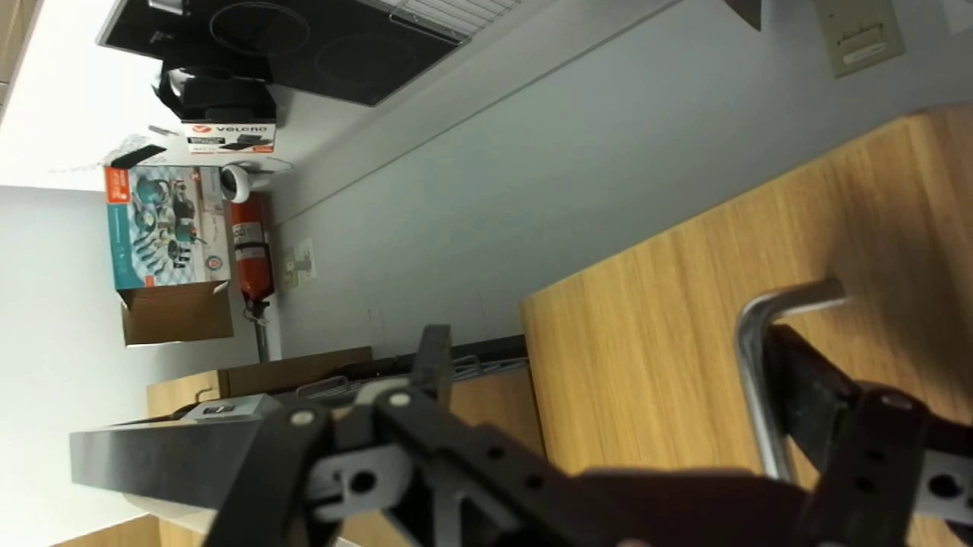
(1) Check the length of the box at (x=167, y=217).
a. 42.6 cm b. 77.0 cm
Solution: a
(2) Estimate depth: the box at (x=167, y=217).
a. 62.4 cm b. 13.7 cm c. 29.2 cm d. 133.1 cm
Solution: d
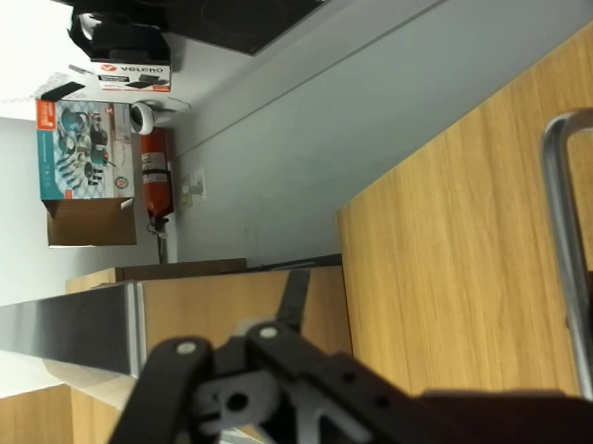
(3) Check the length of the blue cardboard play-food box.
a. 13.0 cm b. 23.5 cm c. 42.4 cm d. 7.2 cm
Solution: c
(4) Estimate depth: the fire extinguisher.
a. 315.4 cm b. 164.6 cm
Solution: b
